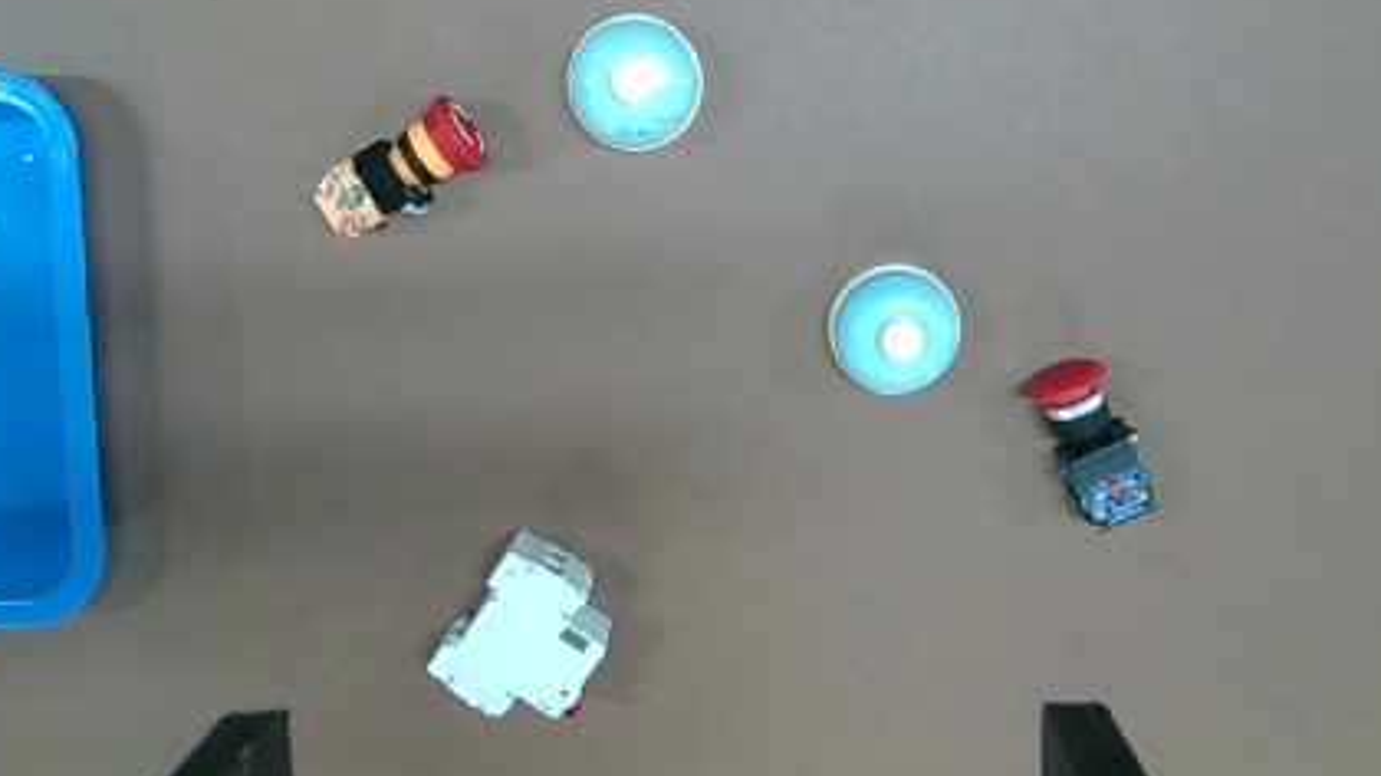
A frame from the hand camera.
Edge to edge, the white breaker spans 6.4 centimetres.
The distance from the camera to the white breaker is 60.4 centimetres.
